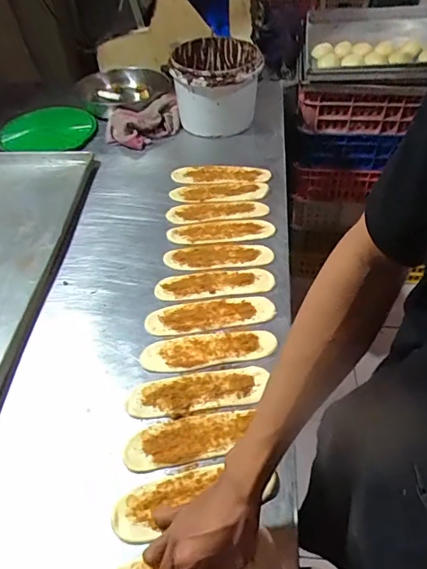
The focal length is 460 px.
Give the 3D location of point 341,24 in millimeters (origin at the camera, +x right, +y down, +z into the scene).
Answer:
(440, -896, 1573)

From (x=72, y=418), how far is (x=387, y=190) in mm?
509

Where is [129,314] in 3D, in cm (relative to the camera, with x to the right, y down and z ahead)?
(-14.3, 5.1, 77.3)

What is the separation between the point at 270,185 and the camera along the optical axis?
101.1cm

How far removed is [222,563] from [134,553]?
0.132 meters

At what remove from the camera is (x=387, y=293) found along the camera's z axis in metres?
0.435

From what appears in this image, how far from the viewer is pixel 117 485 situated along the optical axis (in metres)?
0.587

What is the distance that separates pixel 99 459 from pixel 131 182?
626 millimetres

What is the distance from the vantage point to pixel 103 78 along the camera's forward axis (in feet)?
4.172

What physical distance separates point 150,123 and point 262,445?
89.5cm

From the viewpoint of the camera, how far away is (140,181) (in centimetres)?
102.8

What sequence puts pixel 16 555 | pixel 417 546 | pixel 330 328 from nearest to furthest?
pixel 417 546 → pixel 330 328 → pixel 16 555

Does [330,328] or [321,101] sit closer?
[330,328]

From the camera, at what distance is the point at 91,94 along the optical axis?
1.309m

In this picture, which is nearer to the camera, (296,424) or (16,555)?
(296,424)

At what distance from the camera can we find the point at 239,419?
0.633m

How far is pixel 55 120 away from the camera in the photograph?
3.898ft

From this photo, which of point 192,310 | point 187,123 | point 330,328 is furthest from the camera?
point 187,123

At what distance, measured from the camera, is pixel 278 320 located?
2.476 ft

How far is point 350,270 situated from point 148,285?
465 mm

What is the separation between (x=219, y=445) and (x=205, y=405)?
61 millimetres

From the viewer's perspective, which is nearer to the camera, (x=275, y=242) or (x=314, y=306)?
(x=314, y=306)

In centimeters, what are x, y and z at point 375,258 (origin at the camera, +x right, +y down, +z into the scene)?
(14.6, -2.3, 41.0)
